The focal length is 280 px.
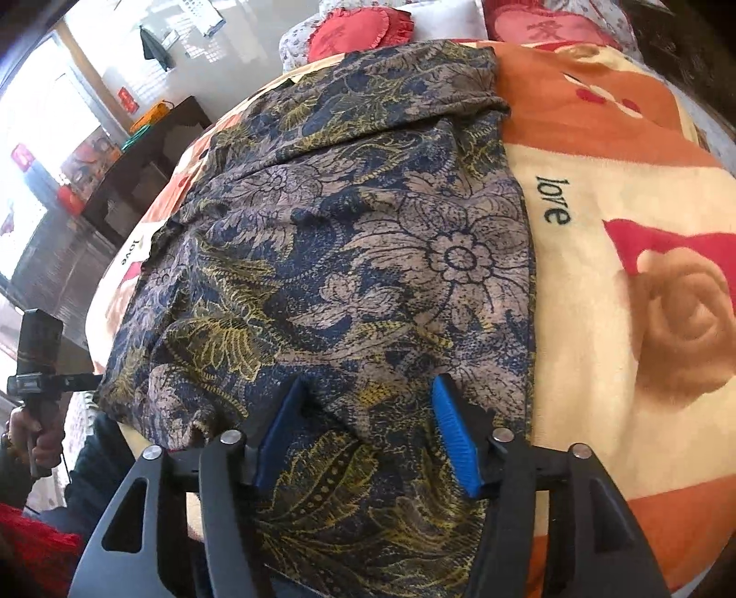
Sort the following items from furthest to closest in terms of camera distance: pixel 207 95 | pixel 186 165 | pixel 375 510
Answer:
pixel 207 95
pixel 186 165
pixel 375 510

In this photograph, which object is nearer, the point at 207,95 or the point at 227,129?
the point at 227,129

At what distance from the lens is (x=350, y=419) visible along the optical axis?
11.4cm

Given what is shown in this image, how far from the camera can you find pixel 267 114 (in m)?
0.327

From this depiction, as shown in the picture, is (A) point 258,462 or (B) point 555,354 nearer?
(A) point 258,462

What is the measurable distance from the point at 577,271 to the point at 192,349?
23.9 centimetres

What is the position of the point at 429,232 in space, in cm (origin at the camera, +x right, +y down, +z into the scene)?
(3.3, -4.1, 14.7)

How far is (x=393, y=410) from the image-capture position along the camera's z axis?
11.3 cm

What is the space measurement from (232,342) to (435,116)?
22.1cm

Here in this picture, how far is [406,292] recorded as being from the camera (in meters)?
0.137

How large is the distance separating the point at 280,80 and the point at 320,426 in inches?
29.15

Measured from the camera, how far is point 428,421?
0.368ft

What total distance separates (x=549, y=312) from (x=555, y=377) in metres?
0.034

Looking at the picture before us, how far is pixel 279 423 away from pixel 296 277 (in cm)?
10.3

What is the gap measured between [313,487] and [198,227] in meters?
0.296

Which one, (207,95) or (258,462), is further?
(207,95)

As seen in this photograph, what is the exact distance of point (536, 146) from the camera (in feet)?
0.574

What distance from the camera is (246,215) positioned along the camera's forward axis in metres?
0.217

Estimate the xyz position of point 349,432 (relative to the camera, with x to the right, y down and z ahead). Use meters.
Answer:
(-0.009, 0.055, 0.117)

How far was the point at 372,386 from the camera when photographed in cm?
11.7

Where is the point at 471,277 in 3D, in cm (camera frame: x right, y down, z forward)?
(5.0, -1.5, 13.3)

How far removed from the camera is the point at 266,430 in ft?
0.255

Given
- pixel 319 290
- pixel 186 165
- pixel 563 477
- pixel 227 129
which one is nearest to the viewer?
pixel 563 477
